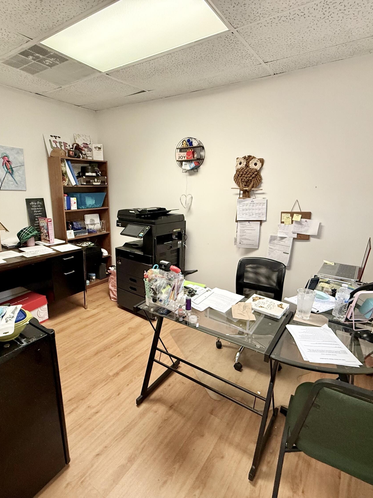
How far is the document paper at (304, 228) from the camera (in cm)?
242.7
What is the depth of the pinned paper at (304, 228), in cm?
242.7
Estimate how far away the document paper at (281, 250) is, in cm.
260.4
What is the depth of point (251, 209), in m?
2.669
